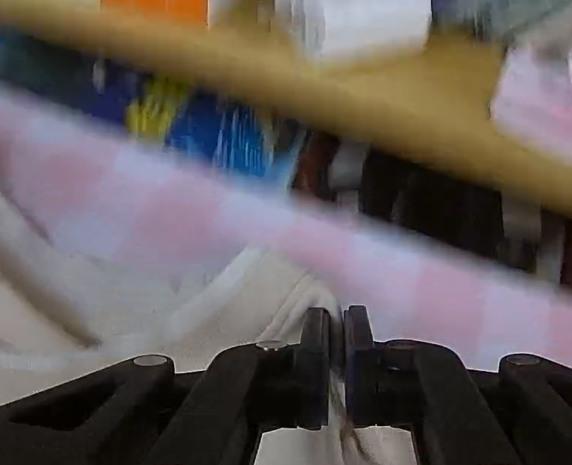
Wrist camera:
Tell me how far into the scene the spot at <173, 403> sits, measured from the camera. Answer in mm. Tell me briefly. The spot at <173, 403> is at a depth of 82 mm.
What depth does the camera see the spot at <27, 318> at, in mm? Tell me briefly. The depth of the spot at <27, 318> is 154 mm.
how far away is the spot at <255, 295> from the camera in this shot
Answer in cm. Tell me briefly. The spot at <255, 295> has a depth from the camera of 16 cm.
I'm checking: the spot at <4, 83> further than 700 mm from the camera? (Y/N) N.
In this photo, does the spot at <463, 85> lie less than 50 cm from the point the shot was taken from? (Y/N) Y.
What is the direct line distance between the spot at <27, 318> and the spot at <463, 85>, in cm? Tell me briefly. Taking depth into account, the spot at <27, 318> and the spot at <463, 85> are 18 cm apart.
